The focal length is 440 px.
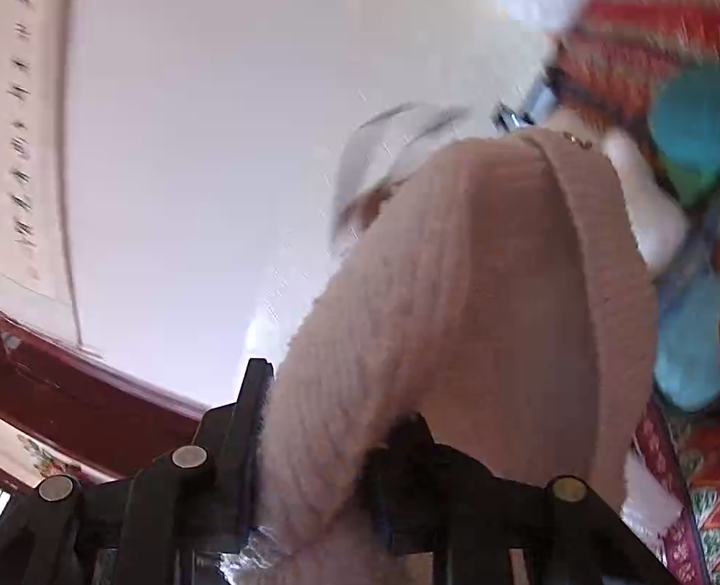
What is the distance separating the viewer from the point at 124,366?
1098mm

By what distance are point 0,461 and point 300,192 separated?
275.5 centimetres

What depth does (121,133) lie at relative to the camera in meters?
0.69

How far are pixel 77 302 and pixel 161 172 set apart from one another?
0.49m

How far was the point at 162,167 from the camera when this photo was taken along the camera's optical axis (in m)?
0.73

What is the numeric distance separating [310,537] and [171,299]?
93.9 cm

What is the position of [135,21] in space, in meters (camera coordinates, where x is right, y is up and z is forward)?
(-0.362, 0.446, 0.563)

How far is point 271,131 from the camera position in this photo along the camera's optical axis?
0.68 metres

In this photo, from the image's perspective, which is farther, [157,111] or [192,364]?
[192,364]

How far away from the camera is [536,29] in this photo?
492 mm

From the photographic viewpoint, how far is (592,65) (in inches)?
15.82

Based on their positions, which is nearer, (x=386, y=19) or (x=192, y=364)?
(x=386, y=19)

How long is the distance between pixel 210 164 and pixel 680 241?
704 mm

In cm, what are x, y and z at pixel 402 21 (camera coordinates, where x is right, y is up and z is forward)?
(7.2, 38.9, 55.6)

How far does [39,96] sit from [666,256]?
0.97 meters

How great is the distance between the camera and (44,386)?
182.0 cm

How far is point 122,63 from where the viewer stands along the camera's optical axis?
0.61 metres

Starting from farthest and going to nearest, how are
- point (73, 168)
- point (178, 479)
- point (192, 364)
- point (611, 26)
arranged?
point (192, 364)
point (73, 168)
point (611, 26)
point (178, 479)

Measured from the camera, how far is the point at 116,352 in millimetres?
1061

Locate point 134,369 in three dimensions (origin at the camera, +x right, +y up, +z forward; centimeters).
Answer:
(-61.4, -22.2, 109.8)

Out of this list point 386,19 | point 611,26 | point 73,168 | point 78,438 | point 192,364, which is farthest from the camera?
point 78,438

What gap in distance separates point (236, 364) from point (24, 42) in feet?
2.81

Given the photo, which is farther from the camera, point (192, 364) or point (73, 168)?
point (192, 364)
